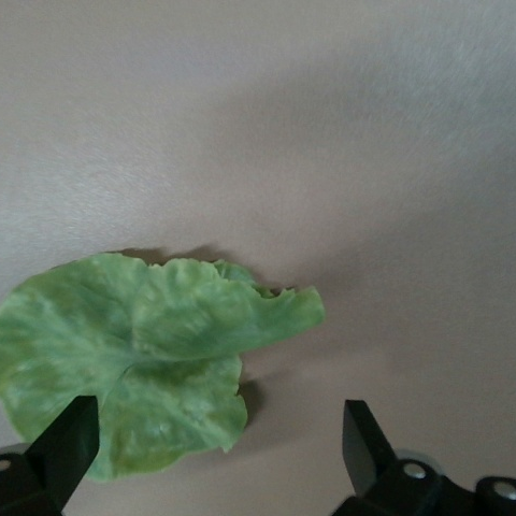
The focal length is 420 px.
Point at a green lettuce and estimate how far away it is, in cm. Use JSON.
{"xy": [135, 356], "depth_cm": 17.9}
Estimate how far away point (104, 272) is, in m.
0.17
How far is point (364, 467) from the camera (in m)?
0.12
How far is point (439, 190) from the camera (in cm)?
16.9
